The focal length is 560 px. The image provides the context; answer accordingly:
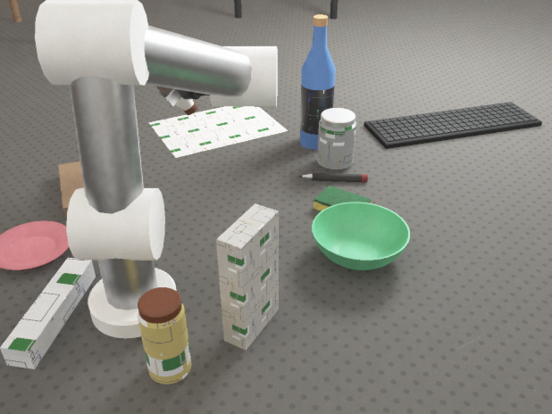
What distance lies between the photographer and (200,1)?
2.469m

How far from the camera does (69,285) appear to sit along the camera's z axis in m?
0.896

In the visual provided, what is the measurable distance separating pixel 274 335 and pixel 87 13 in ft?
1.687

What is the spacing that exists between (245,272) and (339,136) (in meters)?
0.542

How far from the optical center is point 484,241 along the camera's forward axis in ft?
3.440

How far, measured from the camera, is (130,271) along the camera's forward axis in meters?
0.815

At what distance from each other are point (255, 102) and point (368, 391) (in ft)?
1.632

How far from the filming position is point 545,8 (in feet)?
7.733

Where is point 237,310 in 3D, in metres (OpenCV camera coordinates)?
(-0.055, 0.145, 0.794)

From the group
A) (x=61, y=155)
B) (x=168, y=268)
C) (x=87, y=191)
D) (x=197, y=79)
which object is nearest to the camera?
(x=87, y=191)

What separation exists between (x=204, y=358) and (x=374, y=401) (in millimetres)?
248

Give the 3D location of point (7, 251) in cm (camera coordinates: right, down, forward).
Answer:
(-48.4, 8.0, 101.9)

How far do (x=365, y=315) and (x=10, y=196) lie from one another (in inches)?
30.61

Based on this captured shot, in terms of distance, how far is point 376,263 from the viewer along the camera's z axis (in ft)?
3.040

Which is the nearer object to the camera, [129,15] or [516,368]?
[129,15]

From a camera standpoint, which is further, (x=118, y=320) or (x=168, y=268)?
(x=168, y=268)

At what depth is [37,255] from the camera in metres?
1.011

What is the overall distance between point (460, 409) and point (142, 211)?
499mm

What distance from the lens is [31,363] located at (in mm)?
798

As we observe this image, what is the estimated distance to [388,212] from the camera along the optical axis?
1035 millimetres

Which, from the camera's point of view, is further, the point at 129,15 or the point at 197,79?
the point at 197,79

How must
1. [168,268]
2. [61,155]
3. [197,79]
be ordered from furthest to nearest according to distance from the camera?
1. [61,155]
2. [168,268]
3. [197,79]

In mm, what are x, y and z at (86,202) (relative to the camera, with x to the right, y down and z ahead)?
(-259, -6, 771)
